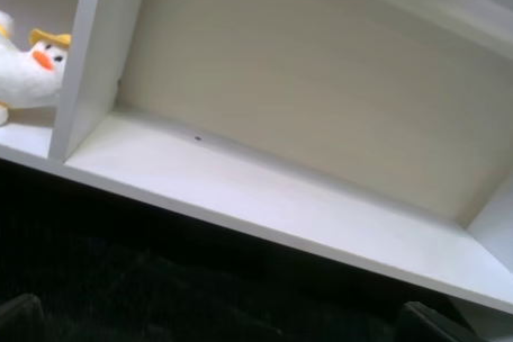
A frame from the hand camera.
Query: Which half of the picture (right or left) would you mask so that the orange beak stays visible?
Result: Right
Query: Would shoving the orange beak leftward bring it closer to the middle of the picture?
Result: No
